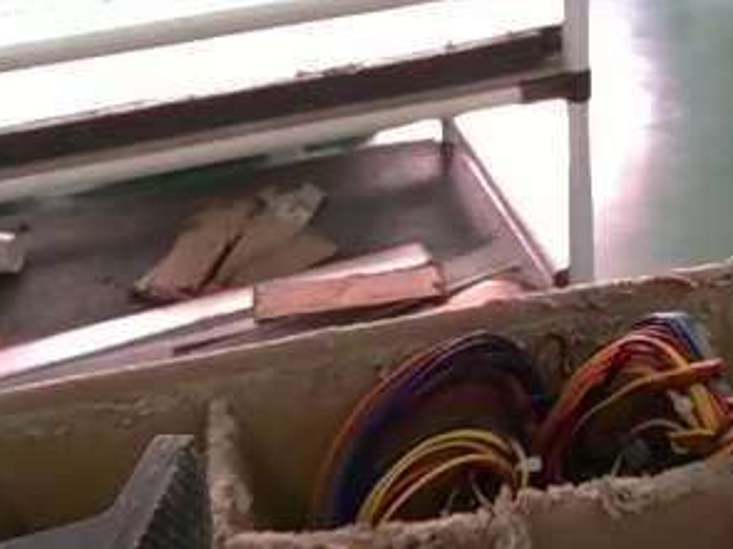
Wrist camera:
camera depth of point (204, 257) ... 1615 mm
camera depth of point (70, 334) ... 1483 mm
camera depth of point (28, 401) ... 409 mm
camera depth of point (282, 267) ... 1558 mm
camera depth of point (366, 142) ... 1890 mm
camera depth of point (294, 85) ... 1077 mm
